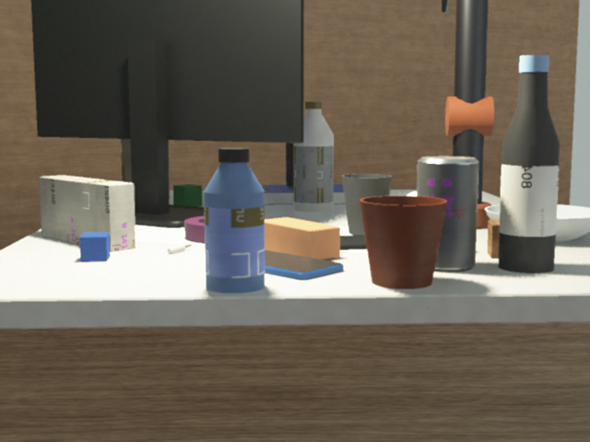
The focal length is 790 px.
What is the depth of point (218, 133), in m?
1.192
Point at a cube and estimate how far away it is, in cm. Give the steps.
Position in the image: (95, 247)
Edges: (80, 247), (109, 247)
Size in the image = 109 − 80 = 29 px
Physical size ≈ 3.2 cm
Distance = focal length × physical size / size in the image = 790 × 3.2 / 29 = 87.2 cm
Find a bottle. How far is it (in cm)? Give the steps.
Position in the image: (529, 177)
Edges: (526, 273), (534, 56)
Size in the image = √((534 − 526)² + (273 − 56)²) = 217 px
Physical size ≈ 23.1 cm
Distance = focal length × physical size / size in the image = 790 × 23.1 / 217 = 84.1 cm
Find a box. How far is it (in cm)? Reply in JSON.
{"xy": [88, 209], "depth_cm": 99.9}
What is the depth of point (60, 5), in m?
1.327
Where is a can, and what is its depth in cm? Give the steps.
Position in the image: (460, 208)
Edges: (447, 157), (447, 272)
Size in the image = 272 − 157 = 115 px
Physical size ≈ 12.4 cm
Distance = focal length × physical size / size in the image = 790 × 12.4 / 115 = 85.2 cm
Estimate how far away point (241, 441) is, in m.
2.386
